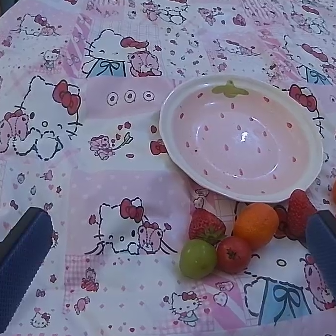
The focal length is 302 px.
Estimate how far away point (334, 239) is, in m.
0.08
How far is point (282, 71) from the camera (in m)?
0.43
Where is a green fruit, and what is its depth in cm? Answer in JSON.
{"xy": [197, 258], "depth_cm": 22.2}
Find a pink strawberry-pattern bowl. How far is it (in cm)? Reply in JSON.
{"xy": [242, 141], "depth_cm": 36.3}
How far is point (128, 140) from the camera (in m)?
0.33
